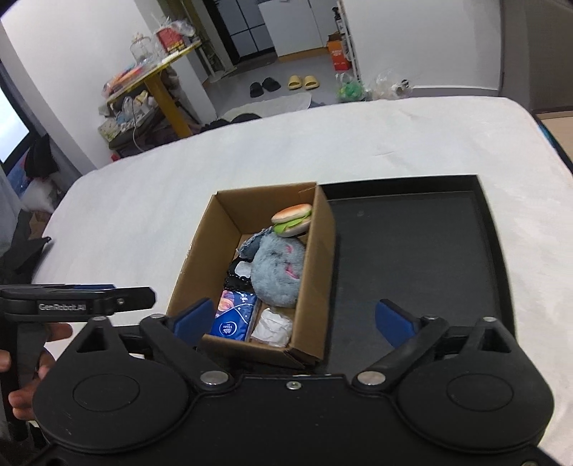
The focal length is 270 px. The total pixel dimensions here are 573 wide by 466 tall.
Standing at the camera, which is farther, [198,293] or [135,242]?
[135,242]

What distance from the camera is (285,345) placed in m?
0.287

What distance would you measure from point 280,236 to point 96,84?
1.774 metres

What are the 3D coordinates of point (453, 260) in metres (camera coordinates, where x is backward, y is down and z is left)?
(-0.304, 0.029, -0.208)

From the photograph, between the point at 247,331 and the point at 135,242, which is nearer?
the point at 247,331

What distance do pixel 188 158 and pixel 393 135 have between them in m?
0.536

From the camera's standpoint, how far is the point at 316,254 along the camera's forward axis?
283 millimetres

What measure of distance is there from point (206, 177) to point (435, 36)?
1.402 meters

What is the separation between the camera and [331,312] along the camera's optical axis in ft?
1.048

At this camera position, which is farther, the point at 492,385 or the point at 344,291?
the point at 344,291

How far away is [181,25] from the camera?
78.8 centimetres

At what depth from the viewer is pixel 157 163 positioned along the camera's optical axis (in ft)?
2.439

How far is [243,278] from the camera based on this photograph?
1.152ft

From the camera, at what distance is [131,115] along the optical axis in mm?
1296

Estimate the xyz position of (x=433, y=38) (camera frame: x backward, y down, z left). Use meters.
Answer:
(-1.000, -1.072, -0.751)

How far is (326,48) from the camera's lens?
209.6 cm

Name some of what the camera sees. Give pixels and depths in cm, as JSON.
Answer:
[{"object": "cardboard box", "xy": [315, 272], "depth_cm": 27.8}, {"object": "white crumpled pack", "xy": [272, 326], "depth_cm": 29.0}, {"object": "burger plush", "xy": [292, 219], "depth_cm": 29.3}, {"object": "grey plush", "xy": [276, 269], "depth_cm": 30.0}, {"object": "black tray", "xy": [412, 258], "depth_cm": 32.6}, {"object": "blue tissue pack", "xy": [233, 319], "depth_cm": 31.5}]

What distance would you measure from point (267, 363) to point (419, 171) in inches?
15.10
